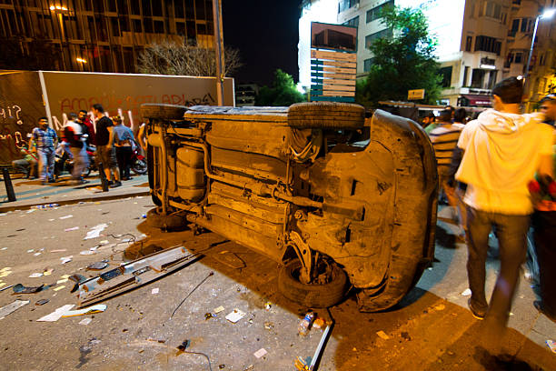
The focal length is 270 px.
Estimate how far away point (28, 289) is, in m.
3.04
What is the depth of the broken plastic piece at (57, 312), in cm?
263.3
